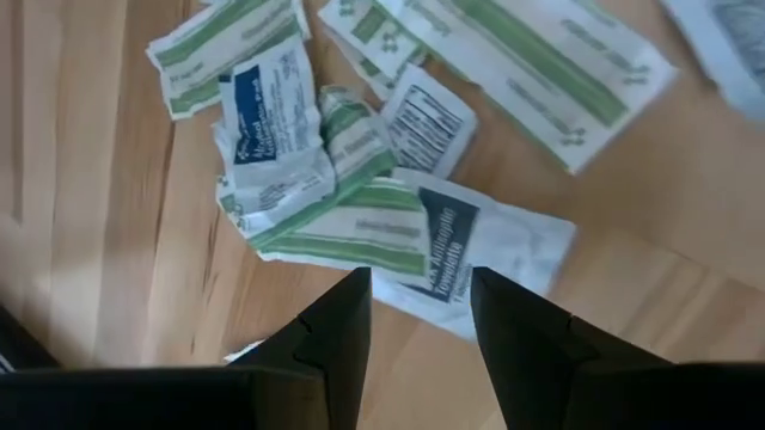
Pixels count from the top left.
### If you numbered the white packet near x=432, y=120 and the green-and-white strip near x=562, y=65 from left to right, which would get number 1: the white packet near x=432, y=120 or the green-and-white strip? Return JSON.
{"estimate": "the white packet"}

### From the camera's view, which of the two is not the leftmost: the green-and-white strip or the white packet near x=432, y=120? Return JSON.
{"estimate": "the green-and-white strip"}

